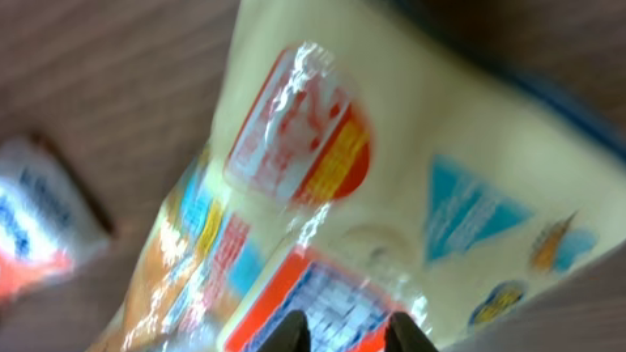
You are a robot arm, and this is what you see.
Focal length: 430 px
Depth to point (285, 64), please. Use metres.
0.117

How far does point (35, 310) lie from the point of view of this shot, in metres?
0.225

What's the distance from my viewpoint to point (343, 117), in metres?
0.119

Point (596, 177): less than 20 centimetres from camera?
Yep.

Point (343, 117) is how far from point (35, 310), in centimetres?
20.2

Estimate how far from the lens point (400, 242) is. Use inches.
5.1

